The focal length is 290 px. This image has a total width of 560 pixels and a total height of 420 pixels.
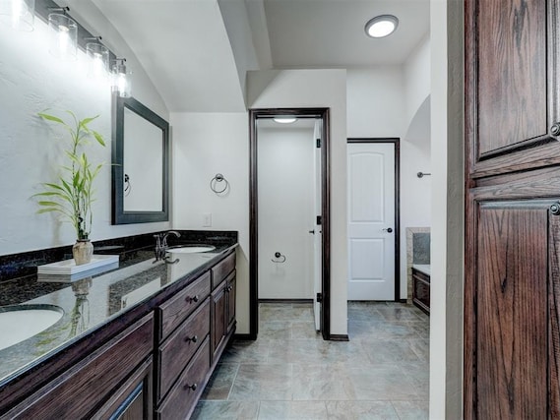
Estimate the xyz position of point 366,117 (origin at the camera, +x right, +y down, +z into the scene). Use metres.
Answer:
(1.08, -1.15, 3.55)

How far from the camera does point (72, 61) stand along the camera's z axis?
1490mm

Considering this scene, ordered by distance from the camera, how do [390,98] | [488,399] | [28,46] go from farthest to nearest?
1. [390,98]
2. [28,46]
3. [488,399]

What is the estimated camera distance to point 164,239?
1.96 meters

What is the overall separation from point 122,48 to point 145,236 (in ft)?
4.22

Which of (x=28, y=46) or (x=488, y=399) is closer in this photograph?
(x=488, y=399)

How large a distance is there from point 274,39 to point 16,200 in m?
2.64

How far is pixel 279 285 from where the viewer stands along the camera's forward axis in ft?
12.3

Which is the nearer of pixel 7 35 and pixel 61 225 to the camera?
pixel 7 35

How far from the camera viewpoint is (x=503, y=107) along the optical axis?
77 centimetres

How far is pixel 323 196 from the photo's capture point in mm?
2588

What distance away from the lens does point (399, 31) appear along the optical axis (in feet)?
9.13

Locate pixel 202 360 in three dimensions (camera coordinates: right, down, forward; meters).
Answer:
(-0.44, 0.85, 1.65)

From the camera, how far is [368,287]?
3621mm

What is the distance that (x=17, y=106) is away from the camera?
1.20 meters

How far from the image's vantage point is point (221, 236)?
260cm

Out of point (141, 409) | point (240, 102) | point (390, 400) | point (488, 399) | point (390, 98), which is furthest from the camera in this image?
point (390, 98)

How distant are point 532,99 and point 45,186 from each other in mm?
1780

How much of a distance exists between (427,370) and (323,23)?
302 cm

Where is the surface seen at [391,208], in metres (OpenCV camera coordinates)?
(1.40, -0.03, 3.57)

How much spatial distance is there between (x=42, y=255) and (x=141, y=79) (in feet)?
4.75

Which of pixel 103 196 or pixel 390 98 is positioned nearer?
pixel 103 196

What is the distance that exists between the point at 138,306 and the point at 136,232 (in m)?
1.28
